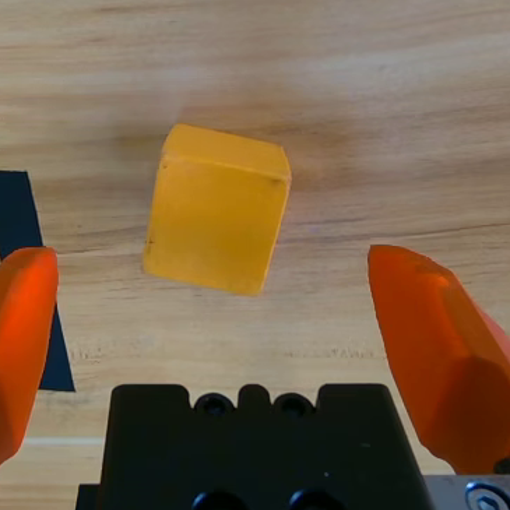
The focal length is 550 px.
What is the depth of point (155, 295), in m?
0.220
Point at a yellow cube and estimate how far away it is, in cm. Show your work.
Pixel: (224, 185)
Edges: (153, 196), (279, 223)
Size in the image = sqrt((279 - 153)**2 + (223 - 196)**2) = 129 px
Physical size ~ 3.7 cm
Depth = focal length * physical size / size in the image = 550 * 3.7 / 129 = 15.8 cm
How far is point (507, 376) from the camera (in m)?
0.096
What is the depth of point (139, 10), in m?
0.178
